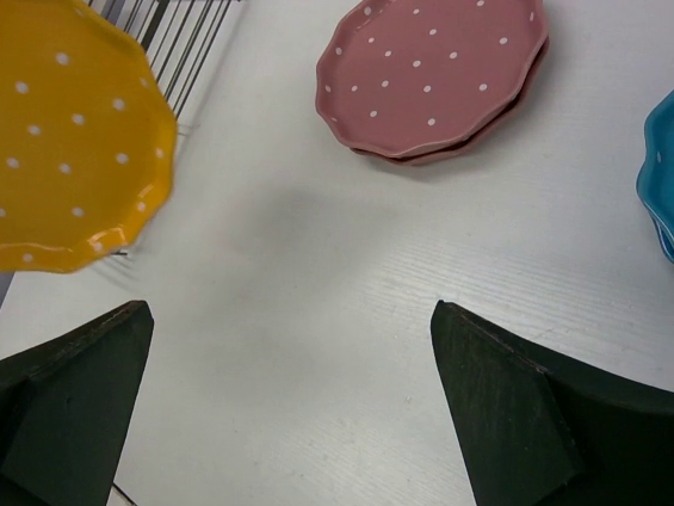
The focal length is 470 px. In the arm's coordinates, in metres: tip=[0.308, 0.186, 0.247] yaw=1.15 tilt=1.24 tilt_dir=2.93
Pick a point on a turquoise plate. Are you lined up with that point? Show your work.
Turquoise plate: pixel (660, 181)
Going straight down, the gripper lands at: (466, 365)
Gap right in the image ~ 0.133 m
Gap up in the image ~ 0.095 m
Image right, in the arm's axes = (cos(yaw), sin(yaw)) = (cos(1.15), sin(1.15)) = (0.408, 0.913)
Image up, in the arm's axes = (-sin(yaw), cos(yaw)) = (-0.913, 0.408)
Move = gap right * image right + gap up * image up = 0.133 * (0.408, 0.913) + 0.095 * (-0.913, 0.408) = (-0.032, 0.160) m
Target = tip + move = (0.308, 0.186) + (-0.032, 0.160) = (0.276, 0.346) m
Length of the move = sqrt((-0.032)**2 + 0.160**2) = 0.163 m
Lined up (within 0.02 m)? 0.163 >= 0.02, so no
